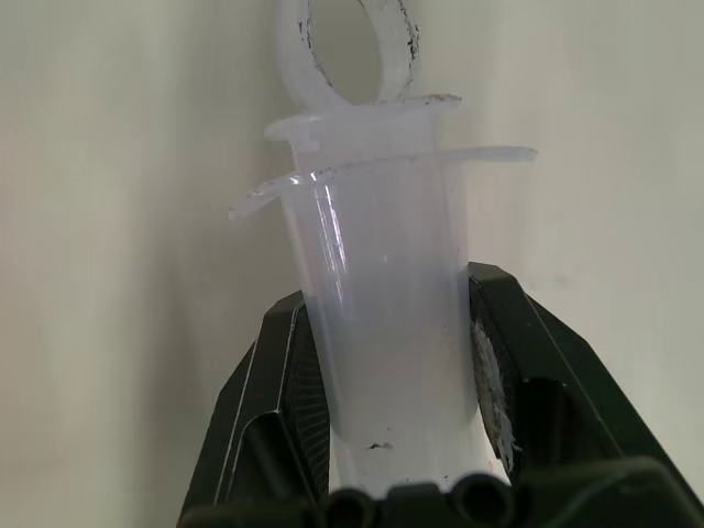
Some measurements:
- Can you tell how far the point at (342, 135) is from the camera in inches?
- 2.9 inches
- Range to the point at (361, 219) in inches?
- 2.9 inches
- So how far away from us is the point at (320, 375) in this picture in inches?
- 3.3 inches
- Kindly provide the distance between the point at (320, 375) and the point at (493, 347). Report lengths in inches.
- 1.3 inches
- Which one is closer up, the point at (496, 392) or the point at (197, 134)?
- the point at (496, 392)
